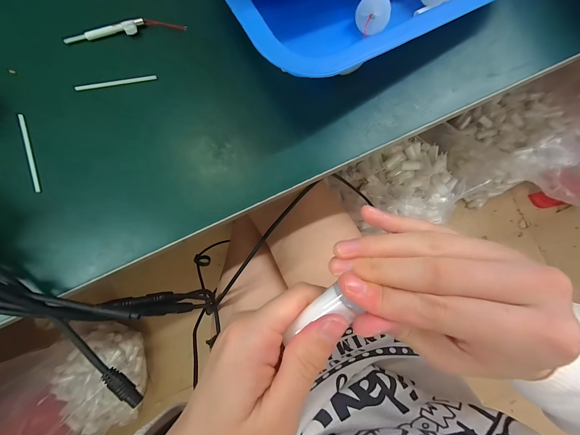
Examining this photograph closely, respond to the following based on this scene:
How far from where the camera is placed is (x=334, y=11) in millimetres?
170

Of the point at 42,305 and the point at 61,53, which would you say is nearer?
the point at 42,305

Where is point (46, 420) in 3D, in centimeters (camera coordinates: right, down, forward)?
(-63.5, 53.0, 63.2)

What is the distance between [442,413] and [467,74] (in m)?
0.30

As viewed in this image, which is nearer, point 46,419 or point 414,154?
point 414,154

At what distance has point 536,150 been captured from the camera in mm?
699

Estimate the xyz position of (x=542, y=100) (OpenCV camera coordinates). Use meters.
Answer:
(0.727, -0.338, 0.705)

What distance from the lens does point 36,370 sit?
64.4cm

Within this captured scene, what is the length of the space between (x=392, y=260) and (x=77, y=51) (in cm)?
27.1

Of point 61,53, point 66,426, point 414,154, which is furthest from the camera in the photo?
point 66,426

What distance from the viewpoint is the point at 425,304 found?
0.355 ft

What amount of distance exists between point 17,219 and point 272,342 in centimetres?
21.6

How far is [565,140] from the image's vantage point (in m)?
0.68

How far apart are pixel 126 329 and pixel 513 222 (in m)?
1.46

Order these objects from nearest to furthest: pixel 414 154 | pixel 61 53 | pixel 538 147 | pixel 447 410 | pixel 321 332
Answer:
pixel 321 332 < pixel 61 53 < pixel 447 410 < pixel 414 154 < pixel 538 147

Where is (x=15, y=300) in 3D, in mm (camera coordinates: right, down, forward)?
(-185, 56, 164)

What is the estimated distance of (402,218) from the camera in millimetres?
129

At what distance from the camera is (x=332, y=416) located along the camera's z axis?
0.25 meters

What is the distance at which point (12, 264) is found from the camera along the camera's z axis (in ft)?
0.60

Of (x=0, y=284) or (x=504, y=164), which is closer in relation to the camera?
(x=0, y=284)

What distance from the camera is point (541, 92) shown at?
701 millimetres

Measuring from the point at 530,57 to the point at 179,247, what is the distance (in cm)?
56.6

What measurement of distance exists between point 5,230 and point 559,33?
1.475ft
